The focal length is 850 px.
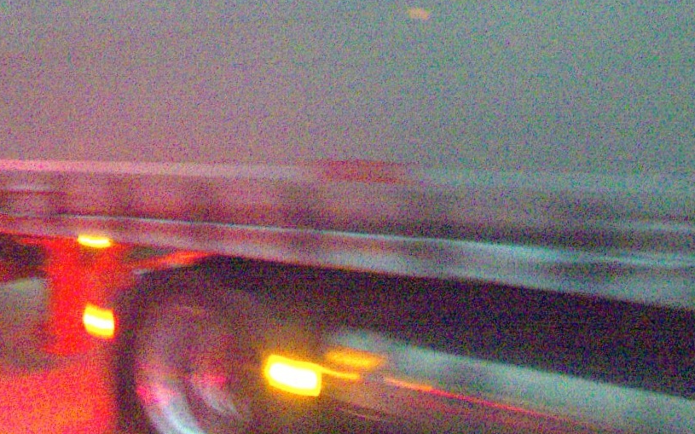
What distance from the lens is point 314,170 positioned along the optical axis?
9.56 ft

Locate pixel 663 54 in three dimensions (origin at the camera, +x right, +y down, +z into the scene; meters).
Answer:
(0.83, -0.42, 2.21)

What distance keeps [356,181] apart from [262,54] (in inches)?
24.5

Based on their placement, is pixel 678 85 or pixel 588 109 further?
pixel 588 109

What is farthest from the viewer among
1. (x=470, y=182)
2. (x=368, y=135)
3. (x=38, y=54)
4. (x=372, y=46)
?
(x=38, y=54)

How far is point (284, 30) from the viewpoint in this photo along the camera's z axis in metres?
3.07

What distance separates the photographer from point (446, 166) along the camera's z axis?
264 cm

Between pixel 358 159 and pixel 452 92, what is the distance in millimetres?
392

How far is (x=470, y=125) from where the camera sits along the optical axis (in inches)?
102

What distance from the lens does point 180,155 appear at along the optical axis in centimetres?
323

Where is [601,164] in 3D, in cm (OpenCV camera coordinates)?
(69, -14, 231)

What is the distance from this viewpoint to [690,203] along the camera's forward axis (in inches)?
86.1

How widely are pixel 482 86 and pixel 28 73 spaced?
2.54 meters

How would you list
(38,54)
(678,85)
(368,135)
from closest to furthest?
(678,85), (368,135), (38,54)

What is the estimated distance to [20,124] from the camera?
4.21 metres

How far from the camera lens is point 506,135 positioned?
2.51 meters

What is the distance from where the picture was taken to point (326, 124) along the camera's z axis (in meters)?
2.90

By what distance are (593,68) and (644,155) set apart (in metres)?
0.27

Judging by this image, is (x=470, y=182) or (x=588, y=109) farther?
(x=470, y=182)

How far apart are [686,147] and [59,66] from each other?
2873 mm

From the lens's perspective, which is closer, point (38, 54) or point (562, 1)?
point (562, 1)

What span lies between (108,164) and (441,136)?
1572mm

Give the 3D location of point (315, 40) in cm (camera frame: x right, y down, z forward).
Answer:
(-12, -64, 311)
